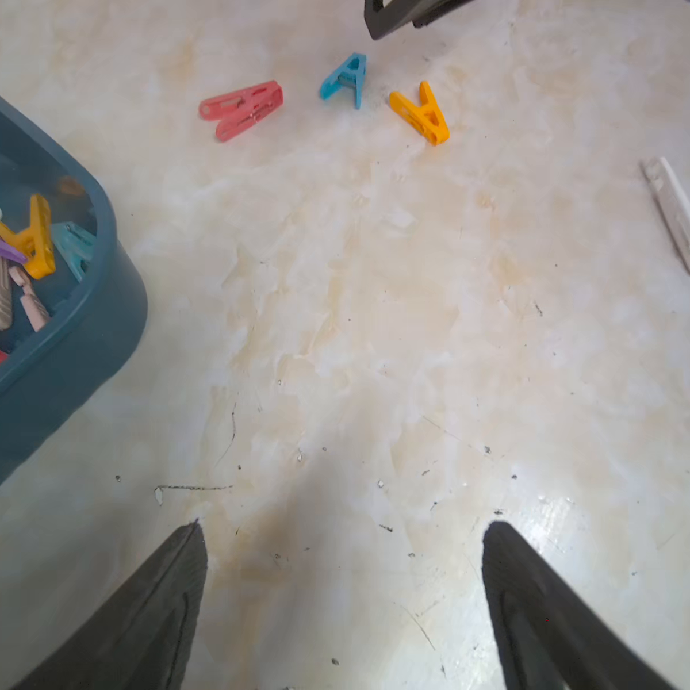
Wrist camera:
[request] In an image editor, if I drag the gripper horizontally until it overlaps the red clothespin seen at (243, 106), which direction, right or left, do I drag?
[reply] left
[request] Which answer, left or right, is the mistaken side of the gripper where the red clothespin seen at (243, 106) sits in the camera view?
[reply] right
